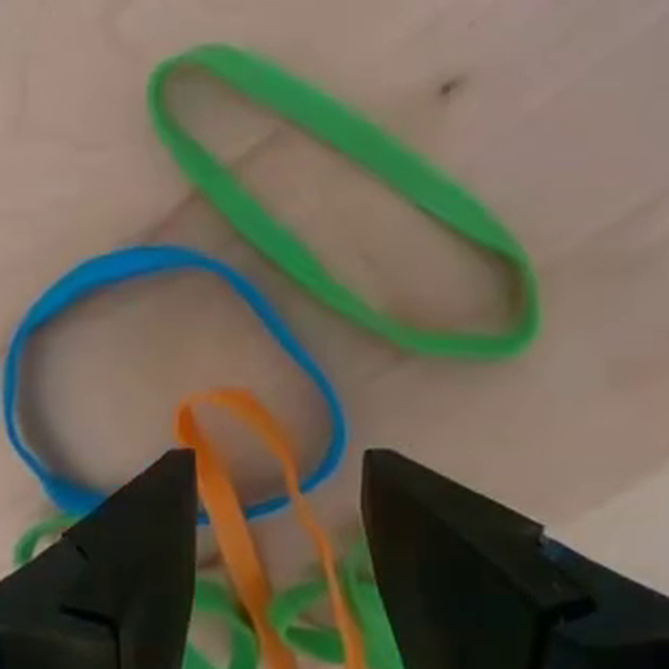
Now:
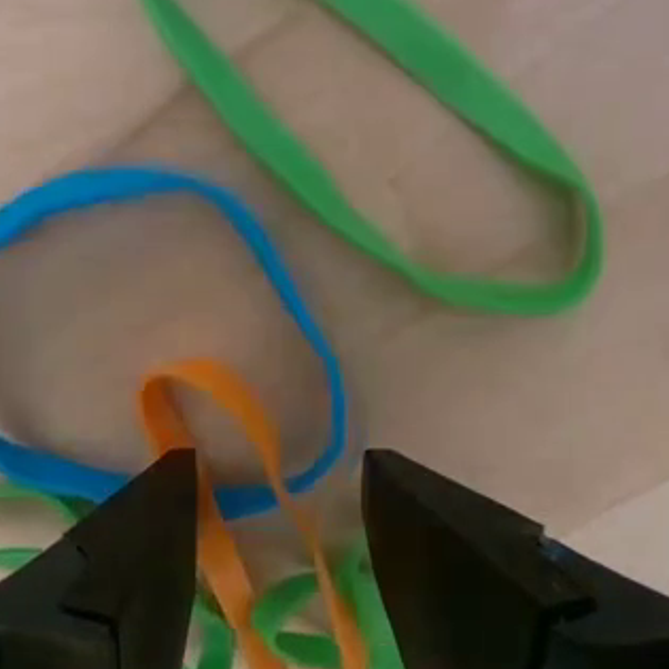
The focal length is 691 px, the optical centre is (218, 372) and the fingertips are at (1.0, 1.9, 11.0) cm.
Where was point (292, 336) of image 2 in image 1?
[294, 373]
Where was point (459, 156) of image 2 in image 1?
[418, 237]
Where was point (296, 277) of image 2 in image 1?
[292, 329]
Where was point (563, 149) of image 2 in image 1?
[502, 226]
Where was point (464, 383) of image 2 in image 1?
[438, 414]
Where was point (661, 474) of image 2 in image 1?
[621, 485]
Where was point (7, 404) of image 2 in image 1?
[64, 448]
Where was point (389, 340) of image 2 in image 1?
[373, 382]
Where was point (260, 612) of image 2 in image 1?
[278, 614]
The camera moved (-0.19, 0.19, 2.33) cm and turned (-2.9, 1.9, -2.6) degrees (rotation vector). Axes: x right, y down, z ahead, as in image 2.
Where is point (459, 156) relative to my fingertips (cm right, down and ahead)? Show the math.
In image 1: (418, 237)
Lens distortion: small
With the camera's turn undone = (418, 237) rotated by (2.9, -1.9, 2.6) degrees = (402, 210)
Shift in x = 402 - 459 = -57 px
Pixels from centre = 402 - 218 = 184 px
Depth = (focal length * move right - pixels from centre * move ahead) / shift = (691 * (-0.19) - 184 * 2.33) / (-57) = (-131.29 - 428.72) / (-57) = -560.01 / (-57) = 9.8 cm
Right of the camera = (x - centre x) * depth / focal length = (459 - 218) * 9.8 / 691 = 3.4 cm
Down from the camera = (y - centre y) * depth / focal length = (156 - 372) * 9.8 / 691 = -3.1 cm
From the fingertips = (right, down, depth) - fingertips = (3.4, -3.1, 9.8) - (1.0, 1.9, 11.0) = (2.4, -5.0, -1.2) cm
Between the fingers? no
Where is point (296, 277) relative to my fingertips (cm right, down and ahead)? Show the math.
In image 1: (292, 329)
Lens distortion: small
With the camera's turn undone = (292, 329) rotated by (2.9, -1.9, 2.6) degrees = (272, 297)
Shift in x = 272 - 296 = -24 px
Pixels from centre = 272 - 218 = 54 px
Depth = (focal length * move right - pixels from centre * move ahead) / shift = (691 * (-0.19) - 54 * 2.33) / (-24) = (-131.29 - 125.82) / (-24) = -257.11 / (-24) = 10.7 cm
Right of the camera = (x - centre x) * depth / focal length = (296 - 218) * 10.7 / 691 = 1.2 cm
Down from the camera = (y - centre y) * depth / focal length = (277 - 372) * 10.7 / 691 = -1.5 cm
From the fingertips = (right, down, depth) - fingertips = (1.2, -1.5, 10.7) - (1.0, 1.9, 11.0) = (0.2, -3.4, -0.3) cm
Between the fingers? no
